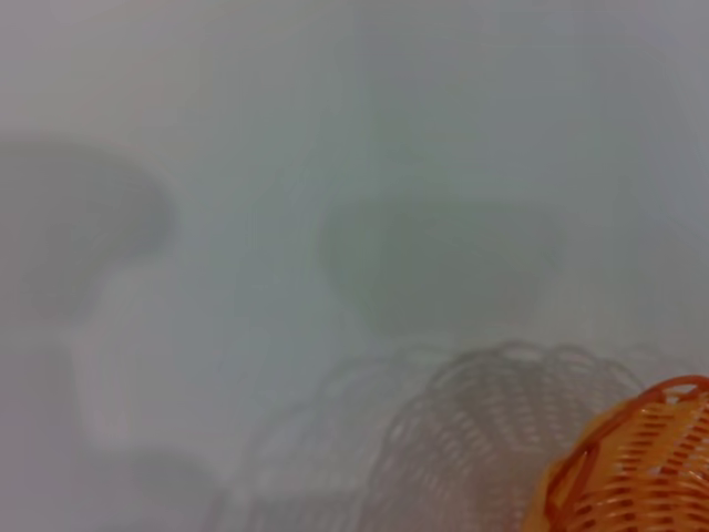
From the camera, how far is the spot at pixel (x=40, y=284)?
Its depth is about 7.3 in.

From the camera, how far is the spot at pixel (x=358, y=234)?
Its depth is about 9.7 in.

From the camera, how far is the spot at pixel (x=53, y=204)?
Its depth is about 7.6 in.

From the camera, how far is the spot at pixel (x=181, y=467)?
Its depth is about 7.6 in.

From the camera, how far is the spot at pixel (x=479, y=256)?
Its depth is about 10.9 in.

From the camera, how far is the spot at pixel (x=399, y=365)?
Its depth is about 9.5 in.

